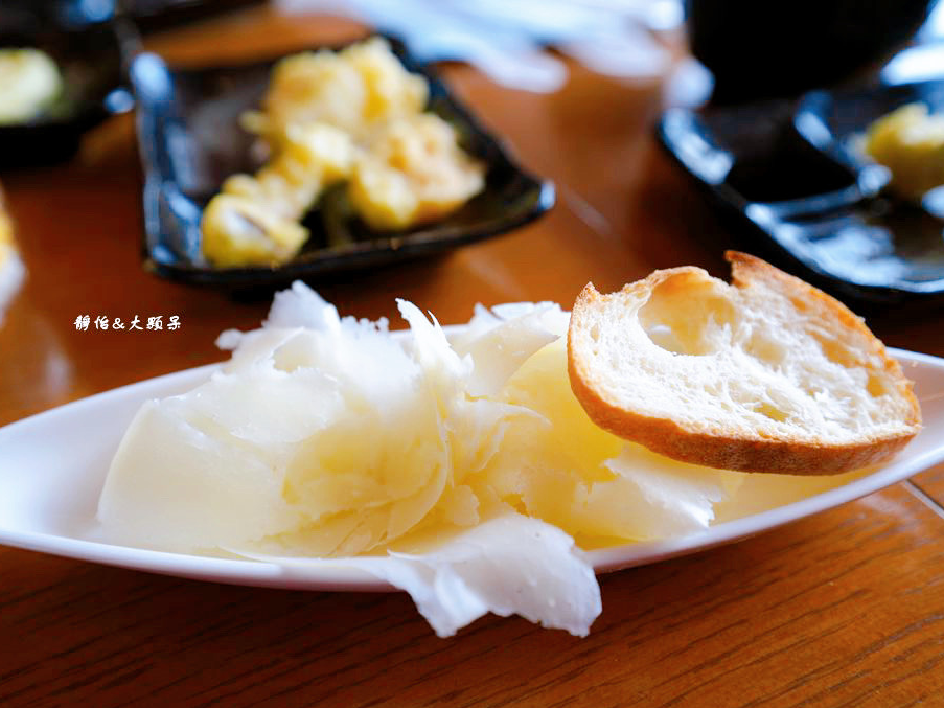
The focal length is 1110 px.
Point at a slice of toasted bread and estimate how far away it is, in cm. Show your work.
Location: (740, 372)
Opposite edges: (571, 338), (917, 411)
Apparent size = √((917 - 571)² + (411 - 338)²) = 354 px
True size ≈ 7.2 cm
Distance = focal length · true size / apparent size = 1110 · 7.2 / 354 = 22.6 cm
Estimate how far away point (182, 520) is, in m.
0.210
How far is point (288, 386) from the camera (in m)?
0.222
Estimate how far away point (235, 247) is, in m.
0.309
